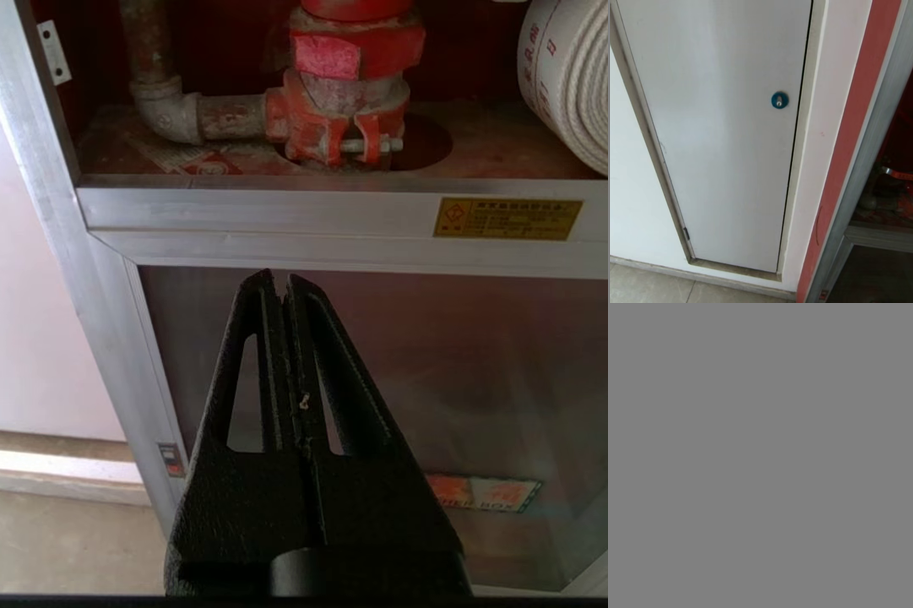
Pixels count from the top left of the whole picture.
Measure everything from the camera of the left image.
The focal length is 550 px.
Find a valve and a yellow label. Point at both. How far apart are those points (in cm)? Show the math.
Valve: at (349, 75), depth ≈ 35.3 cm
Yellow label: at (506, 218), depth ≈ 36.6 cm
Offset across the image ≈ 14.1 cm
Depth offset = 36.6 − 35.3 = 1.3 cm
Distance = √(offset across the image² + depth offset²) = √(14.1² + 1.3²) = 14.2 cm
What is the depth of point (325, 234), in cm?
39.3
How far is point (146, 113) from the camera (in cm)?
42.0
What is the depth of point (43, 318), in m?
0.851
